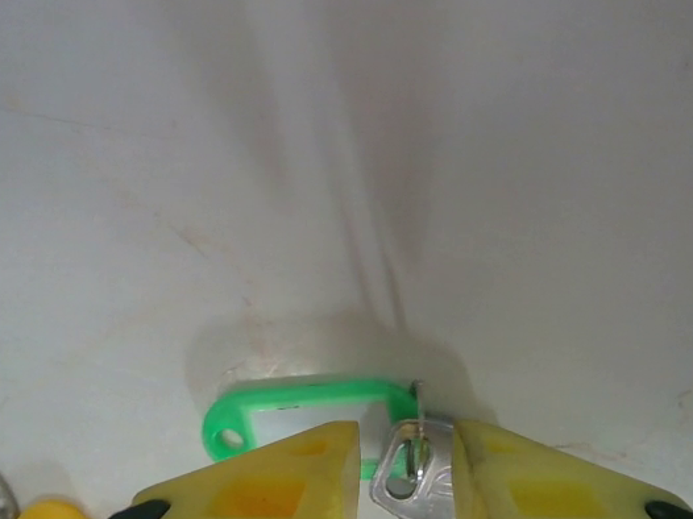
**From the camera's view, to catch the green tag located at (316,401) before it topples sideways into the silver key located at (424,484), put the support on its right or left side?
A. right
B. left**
A

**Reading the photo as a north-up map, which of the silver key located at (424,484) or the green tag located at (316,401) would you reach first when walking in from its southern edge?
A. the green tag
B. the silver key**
B

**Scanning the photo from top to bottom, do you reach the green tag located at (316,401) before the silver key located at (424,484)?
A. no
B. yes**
B

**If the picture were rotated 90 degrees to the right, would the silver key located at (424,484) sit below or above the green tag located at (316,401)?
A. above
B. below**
B

